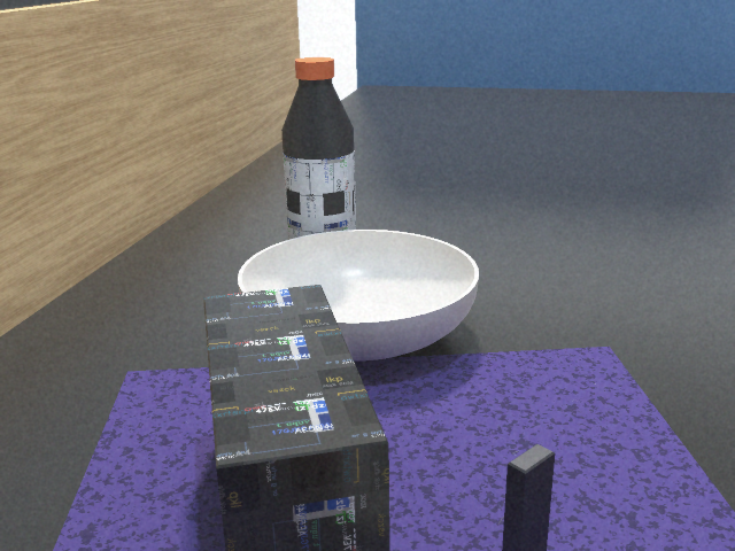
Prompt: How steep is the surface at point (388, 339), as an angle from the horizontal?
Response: 76°

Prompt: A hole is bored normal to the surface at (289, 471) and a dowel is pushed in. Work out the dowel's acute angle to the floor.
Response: 0°

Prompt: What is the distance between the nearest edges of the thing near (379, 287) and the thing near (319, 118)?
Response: 8 millimeters

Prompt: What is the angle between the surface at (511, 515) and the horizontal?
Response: 90°

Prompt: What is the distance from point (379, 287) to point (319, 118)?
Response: 136 millimeters

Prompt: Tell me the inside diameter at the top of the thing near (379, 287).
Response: 160 millimeters

